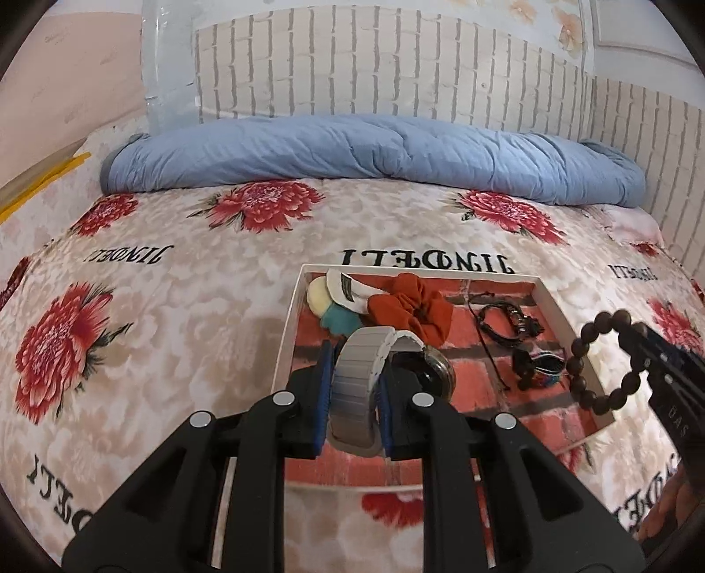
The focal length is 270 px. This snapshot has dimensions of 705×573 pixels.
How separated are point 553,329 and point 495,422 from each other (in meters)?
0.320

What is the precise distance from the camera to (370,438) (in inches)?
3.55

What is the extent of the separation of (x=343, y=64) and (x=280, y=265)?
0.902m

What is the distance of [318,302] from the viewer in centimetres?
27.0

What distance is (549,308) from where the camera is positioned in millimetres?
298

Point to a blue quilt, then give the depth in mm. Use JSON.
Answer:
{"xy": [375, 154], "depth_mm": 628}

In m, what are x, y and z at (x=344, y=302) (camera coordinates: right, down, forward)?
(-0.007, 0.021, 0.268)

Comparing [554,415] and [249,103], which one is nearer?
[554,415]

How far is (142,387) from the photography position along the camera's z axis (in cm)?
20.4

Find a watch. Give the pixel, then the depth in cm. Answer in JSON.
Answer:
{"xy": [359, 388], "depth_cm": 9.0}

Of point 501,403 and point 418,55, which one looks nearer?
point 501,403

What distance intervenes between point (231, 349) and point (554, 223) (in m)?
0.740

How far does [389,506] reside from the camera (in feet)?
0.495

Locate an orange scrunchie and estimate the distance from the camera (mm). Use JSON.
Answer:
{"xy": [414, 306], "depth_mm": 272}

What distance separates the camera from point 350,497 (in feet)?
0.515

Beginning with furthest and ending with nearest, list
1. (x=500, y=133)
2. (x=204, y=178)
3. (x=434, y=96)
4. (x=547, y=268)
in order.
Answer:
(x=434, y=96) → (x=500, y=133) → (x=204, y=178) → (x=547, y=268)

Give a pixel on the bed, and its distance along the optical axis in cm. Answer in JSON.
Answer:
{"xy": [185, 318], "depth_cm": 28.6}

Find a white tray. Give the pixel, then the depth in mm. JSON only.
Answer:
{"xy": [284, 352], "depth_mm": 230}

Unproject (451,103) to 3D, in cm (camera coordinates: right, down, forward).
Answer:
(40.1, -71.5, 87.6)

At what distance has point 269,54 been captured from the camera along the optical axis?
74.7 cm

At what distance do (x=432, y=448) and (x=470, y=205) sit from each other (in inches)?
24.88

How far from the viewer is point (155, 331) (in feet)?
0.864

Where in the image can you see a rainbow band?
(547,373)
